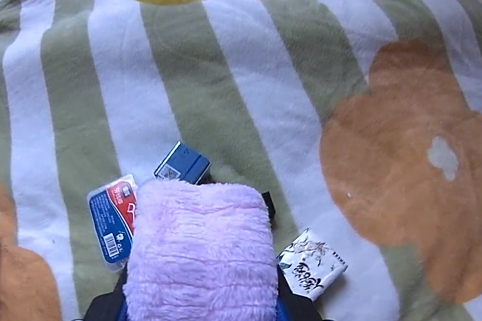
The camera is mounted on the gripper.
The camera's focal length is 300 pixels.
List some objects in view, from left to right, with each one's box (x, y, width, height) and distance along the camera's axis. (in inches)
- dark blue small box: [154, 142, 56, 42], 9.8 in
- white floral packet: [279, 228, 68, 72], 8.4 in

